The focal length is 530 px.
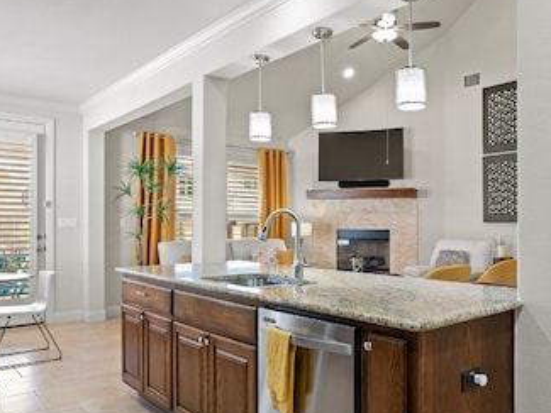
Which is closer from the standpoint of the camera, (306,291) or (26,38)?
(306,291)

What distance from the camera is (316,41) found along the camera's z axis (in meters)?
3.44

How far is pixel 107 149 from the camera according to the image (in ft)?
23.9

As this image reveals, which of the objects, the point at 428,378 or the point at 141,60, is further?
the point at 141,60

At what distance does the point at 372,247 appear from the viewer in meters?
8.20

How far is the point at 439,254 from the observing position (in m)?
6.91

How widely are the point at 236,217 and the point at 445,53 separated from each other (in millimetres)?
4026

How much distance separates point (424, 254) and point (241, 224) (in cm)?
290

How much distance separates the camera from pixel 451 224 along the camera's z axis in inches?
288

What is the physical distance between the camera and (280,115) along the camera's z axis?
8486 mm

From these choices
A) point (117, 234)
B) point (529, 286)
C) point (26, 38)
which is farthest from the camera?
point (117, 234)

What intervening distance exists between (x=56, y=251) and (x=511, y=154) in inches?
229

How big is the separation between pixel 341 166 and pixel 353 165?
194 millimetres

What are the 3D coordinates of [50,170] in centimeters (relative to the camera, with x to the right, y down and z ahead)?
(-263, -42, 687)

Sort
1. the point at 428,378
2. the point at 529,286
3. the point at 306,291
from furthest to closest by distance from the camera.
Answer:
the point at 306,291 → the point at 529,286 → the point at 428,378

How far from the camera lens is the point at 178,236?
25.3 ft

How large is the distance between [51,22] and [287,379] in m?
3.46

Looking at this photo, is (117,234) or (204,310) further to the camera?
(117,234)

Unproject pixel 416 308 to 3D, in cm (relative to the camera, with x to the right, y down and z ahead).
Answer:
(50, 36, 179)

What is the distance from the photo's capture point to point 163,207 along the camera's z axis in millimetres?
7330

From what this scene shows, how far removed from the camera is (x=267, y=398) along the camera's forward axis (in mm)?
2220

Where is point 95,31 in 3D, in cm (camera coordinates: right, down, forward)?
(-134, -134, 441)

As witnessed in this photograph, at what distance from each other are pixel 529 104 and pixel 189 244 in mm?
5638
